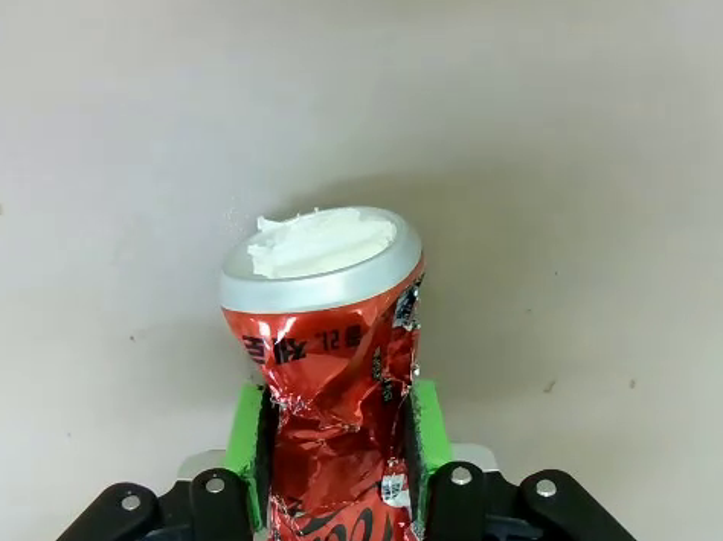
Q1. Tell me if pixel (51, 54) is farther away than the crushed red can near (321, 299). Return JSON.
A1. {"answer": true}

Q2. Okay, pixel (507, 384) versus pixel (197, 130): which one's closer to the camera? Return JSON.
A2. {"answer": "pixel (197, 130)"}

Q3. Camera-to-pixel (290, 421) range in centimetres? Round it. Return JSON.
A3. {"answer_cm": 13}

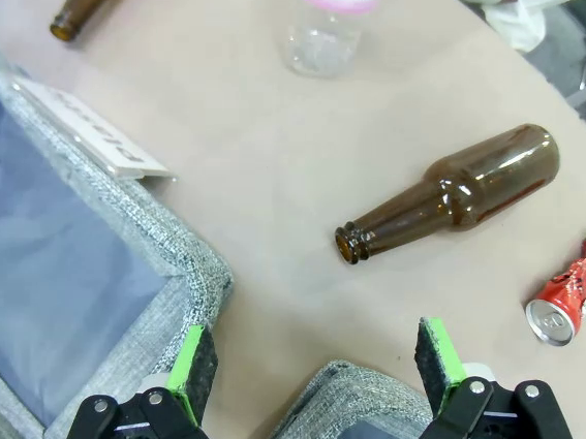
Q4. Tell me if pixel (563, 253) is farther away than the crushed red can near (579, 287). Return JSON.
A4. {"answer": true}

Q5. Okay, pixel (182, 263) versus pixel (241, 289): which one's closer to the camera? Return JSON.
A5. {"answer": "pixel (182, 263)"}

Q6. Camera-to-pixel (428, 214) range in centimetres? Round it. Return JSON.
A6. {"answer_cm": 24}

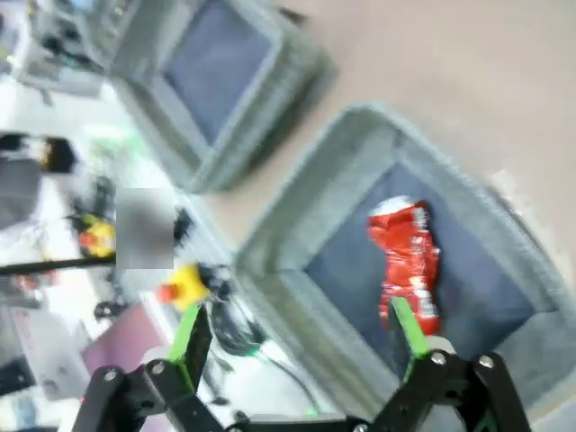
Q7. Tell me if the basket near (297, 226) is farther away than pixel (87, 156). Return JSON.
A7. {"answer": false}

Q8. Okay, the red can near (409, 265) versus pixel (243, 44): which one's closer to the camera? Return JSON.
A8. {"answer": "red can near (409, 265)"}

Q9. Camera-to-pixel (62, 365) range in centimetres? Round it. Return JSON.
A9. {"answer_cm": 77}

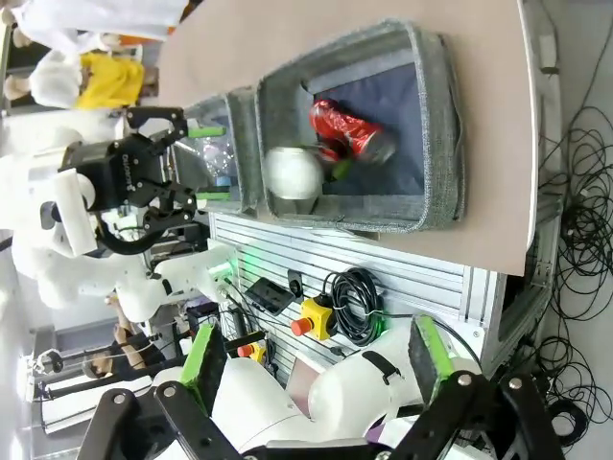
Q10. Tell me if pixel (223, 253) is farther away than pixel (459, 25). Return JSON.
A10. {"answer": true}

Q11. Okay, the basket near (441, 134) versus pixel (415, 275): which one's closer to the camera? Return JSON.
A11. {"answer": "basket near (441, 134)"}

Q12. Camera-to-pixel (384, 102) range in centimetres? Round it. Return JSON.
A12. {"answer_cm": 42}

